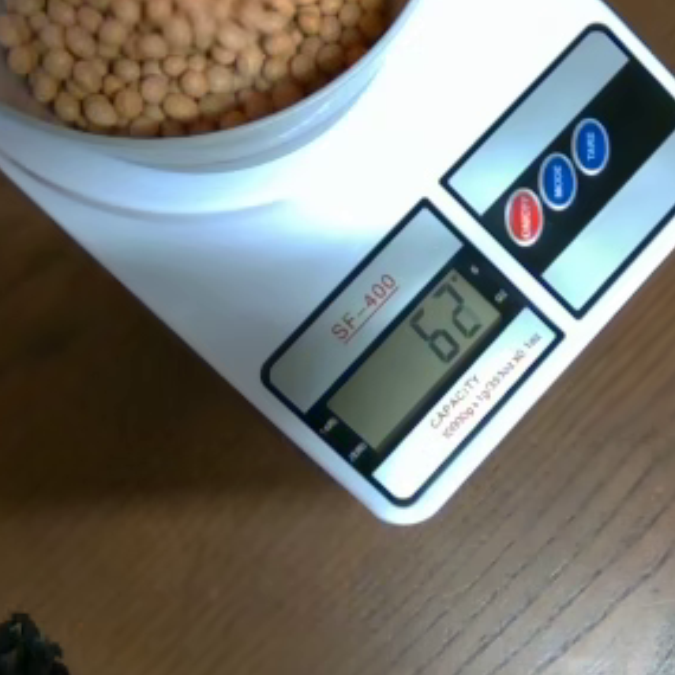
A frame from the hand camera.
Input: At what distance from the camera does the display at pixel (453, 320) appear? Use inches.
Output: 8.4 in
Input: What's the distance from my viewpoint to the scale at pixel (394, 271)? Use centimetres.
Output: 21.2 cm
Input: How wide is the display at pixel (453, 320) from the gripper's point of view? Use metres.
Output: 0.018 m
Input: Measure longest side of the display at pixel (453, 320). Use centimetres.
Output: 5.2 cm
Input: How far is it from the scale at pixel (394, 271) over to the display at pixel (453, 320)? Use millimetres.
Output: 21 mm
